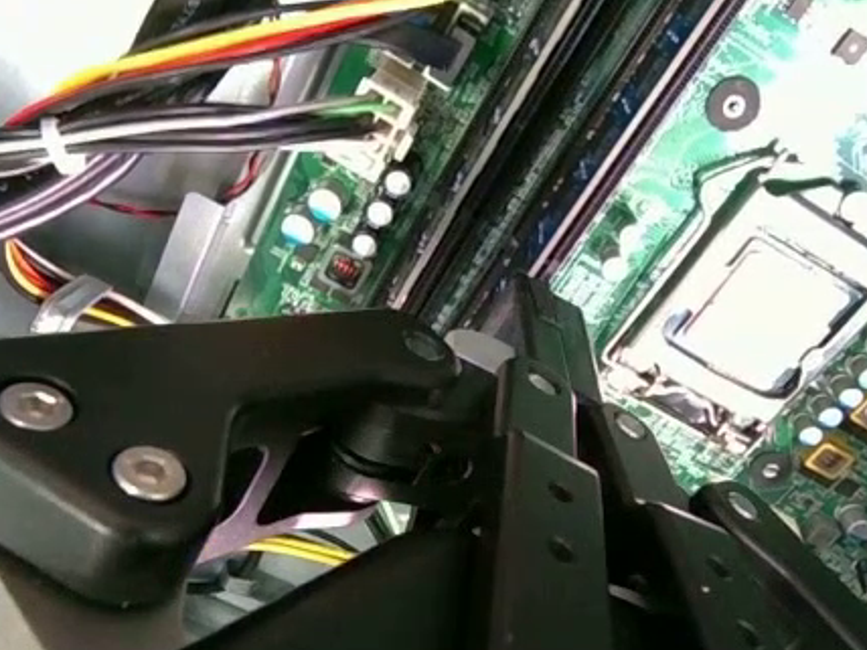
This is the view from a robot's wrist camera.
1. Edge to edge, how wide is the processor socket?
a) 0.144 m
b) 0.066 m
b
2. I'd like the distance from the camera to the processor socket.
a) 0.196 m
b) 0.411 m
a
